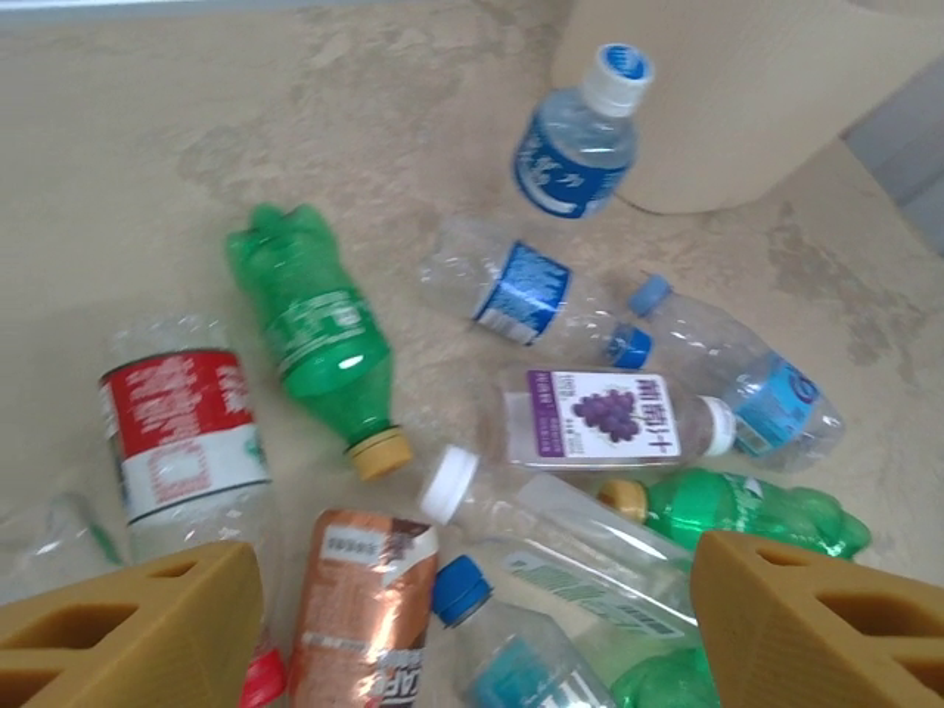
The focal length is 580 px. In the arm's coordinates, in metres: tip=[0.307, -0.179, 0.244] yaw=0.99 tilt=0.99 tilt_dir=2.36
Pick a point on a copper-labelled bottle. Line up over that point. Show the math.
Copper-labelled bottle: at (362, 605)
Going straight down, the gripper lands at: (350, 622)
Gap right in the picture ~ 0.004 m
Gap up in the picture ~ 0.006 m
Picture right, in the arm's axes = (cos(yaw), sin(yaw)) = (cos(0.99), sin(0.99)) = (0.549, 0.836)
Picture up, in the arm's axes = (-sin(yaw), cos(yaw)) = (-0.836, 0.549)
Move = gap right * picture right + gap up * picture up = 0.004 * (0.549, 0.836) + 0.006 * (-0.836, 0.549) = (-0.003, 0.007) m
Goal = tip + move = (0.307, -0.179) + (-0.003, 0.007) = (0.304, -0.172) m
Distance to move = sqrt((-0.003)**2 + 0.007**2) = 0.008 m
Lined up before the move (within 0.02 m)? 0.008 < 0.02, so yes
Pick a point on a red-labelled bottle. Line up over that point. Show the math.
Red-labelled bottle: at (177, 435)
Going straight down, the gripper lands at: (350, 622)
Gap right in the picture ~ -0.080 m
Gap up in the picture ~ 0.069 m
Picture right, in the arm's axes = (cos(yaw), sin(yaw)) = (cos(0.99), sin(0.99)) = (0.549, 0.836)
Picture up, in the arm's axes = (-sin(yaw), cos(yaw)) = (-0.836, 0.549)
Move = gap right * picture right + gap up * picture up = -0.080 * (0.549, 0.836) + 0.069 * (-0.836, 0.549) = (-0.102, -0.029) m
Goal = tip + move = (0.307, -0.179) + (-0.102, -0.029) = (0.205, -0.208) m
Distance to move = sqrt((-0.102)**2 + (-0.029)**2) = 0.106 m
Lined up before the move (within 0.02 m)? 0.106 >= 0.02, so no
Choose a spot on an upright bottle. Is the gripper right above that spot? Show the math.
Upright bottle: at (578, 140)
Going straight down, the gripper lands at: (350, 622)
Gap right in the picture ~ 0.090 m
Gap up in the picture ~ 0.234 m
Picture right, in the arm's axes = (cos(yaw), sin(yaw)) = (cos(0.99), sin(0.99)) = (0.549, 0.836)
Picture up, in the arm's axes = (-sin(yaw), cos(yaw)) = (-0.836, 0.549)
Move = gap right * picture right + gap up * picture up = 0.090 * (0.549, 0.836) + 0.234 * (-0.836, 0.549) = (-0.146, 0.204) m
Goal = tip + move = (0.307, -0.179) + (-0.146, 0.204) = (0.161, 0.025) m
Distance to move = sqrt((-0.146)**2 + 0.204**2) = 0.251 m
Lined up (within 0.02 m)? 0.251 >= 0.02, so no
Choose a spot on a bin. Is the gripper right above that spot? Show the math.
Bin: at (738, 89)
Going straight down, the gripper lands at: (350, 622)
Gap right in the picture ~ 0.200 m
Gap up in the picture ~ 0.301 m
Picture right, in the arm's axes = (cos(yaw), sin(yaw)) = (cos(0.99), sin(0.99)) = (0.549, 0.836)
Picture up, in the arm's axes = (-sin(yaw), cos(yaw)) = (-0.836, 0.549)
Move = gap right * picture right + gap up * picture up = 0.200 * (0.549, 0.836) + 0.301 * (-0.836, 0.549) = (-0.142, 0.332) m
Goal = tip + move = (0.307, -0.179) + (-0.142, 0.332) = (0.165, 0.153) m
Distance to move = sqrt((-0.142)**2 + 0.332**2) = 0.361 m
Lined up (within 0.02 m)? 0.361 >= 0.02, so no
